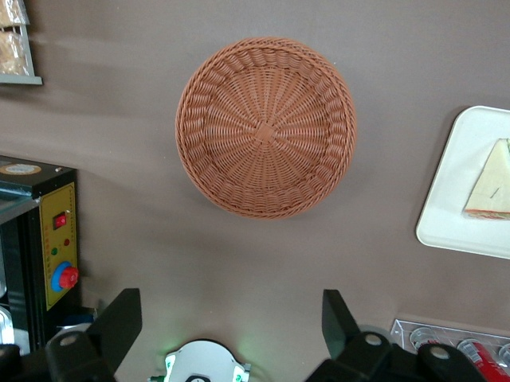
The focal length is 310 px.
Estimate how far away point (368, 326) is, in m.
0.664
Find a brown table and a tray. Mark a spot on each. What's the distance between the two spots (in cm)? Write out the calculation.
Brown table: at (144, 216), depth: about 62.3 cm
Tray: at (458, 192), depth: about 56.8 cm
Gap in the image plane: about 60.2 cm
Depth gap = 62.3 - 56.8 = 5.5 cm
Straight-line distance = sqrt(gap in the image plane^2 + depth gap^2) = sqrt(60.2^2 + 5.5^2) = 60.5 cm
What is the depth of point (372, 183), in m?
0.575
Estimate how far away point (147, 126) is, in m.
0.565
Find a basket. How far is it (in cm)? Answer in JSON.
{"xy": [264, 128], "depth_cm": 54.2}
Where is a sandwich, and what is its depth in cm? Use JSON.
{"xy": [490, 183], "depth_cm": 53.1}
